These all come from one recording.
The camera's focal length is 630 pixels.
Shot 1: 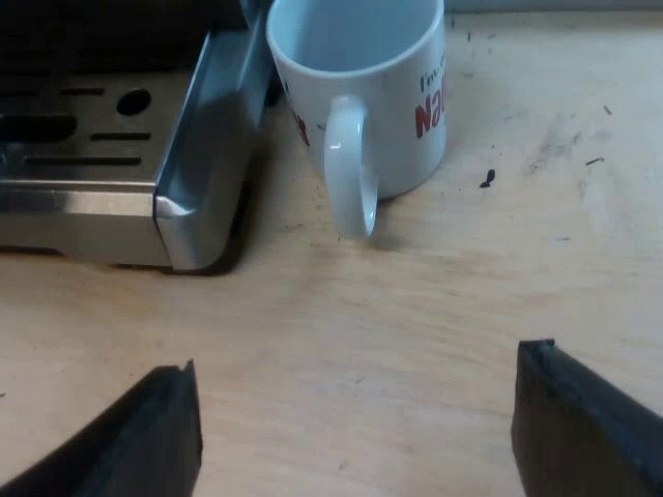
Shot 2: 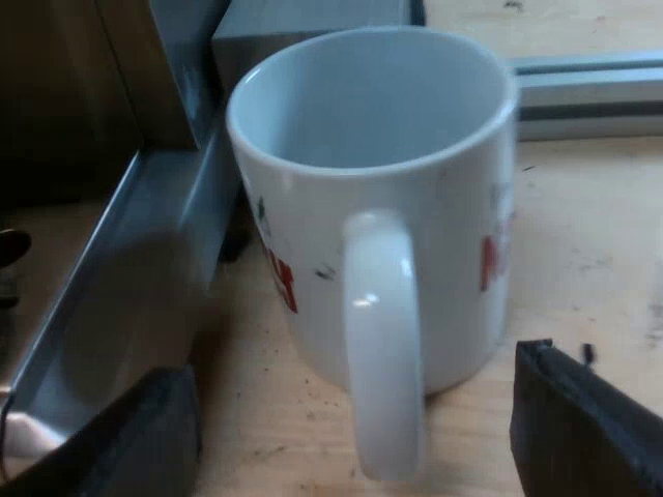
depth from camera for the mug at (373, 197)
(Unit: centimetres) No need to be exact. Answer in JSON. {"value_cm": 16}
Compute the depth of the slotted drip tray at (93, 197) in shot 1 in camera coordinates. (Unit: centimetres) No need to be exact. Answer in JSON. {"value_cm": 31}
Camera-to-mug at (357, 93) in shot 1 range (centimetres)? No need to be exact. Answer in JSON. {"value_cm": 28}
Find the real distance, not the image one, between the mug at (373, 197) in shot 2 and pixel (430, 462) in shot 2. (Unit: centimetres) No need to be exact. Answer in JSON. {"value_cm": 9}
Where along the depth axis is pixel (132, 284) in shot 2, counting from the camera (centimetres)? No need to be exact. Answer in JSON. {"value_cm": 19}
